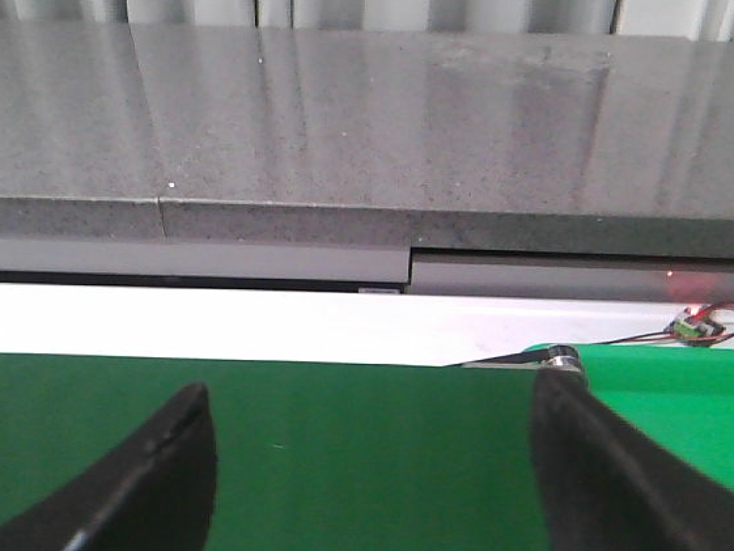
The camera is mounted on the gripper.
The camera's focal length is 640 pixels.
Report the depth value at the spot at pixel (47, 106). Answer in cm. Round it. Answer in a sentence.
The spot at pixel (47, 106) lies at roughly 73 centimetres from the camera.
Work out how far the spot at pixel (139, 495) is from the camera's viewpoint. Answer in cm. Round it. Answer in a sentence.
Relative to the camera, the spot at pixel (139, 495) sits at a depth of 8 centimetres.
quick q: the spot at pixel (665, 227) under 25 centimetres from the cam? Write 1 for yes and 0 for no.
0
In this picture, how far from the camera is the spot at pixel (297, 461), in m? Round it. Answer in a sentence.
The depth of the spot at pixel (297, 461) is 0.36 metres.
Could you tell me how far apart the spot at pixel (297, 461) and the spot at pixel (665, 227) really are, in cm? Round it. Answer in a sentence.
The vector from the spot at pixel (297, 461) to the spot at pixel (665, 227) has a length of 37 centimetres.
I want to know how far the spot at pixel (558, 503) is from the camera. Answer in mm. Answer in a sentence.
Along the camera's viewing axis, the spot at pixel (558, 503) is 103 millimetres out.
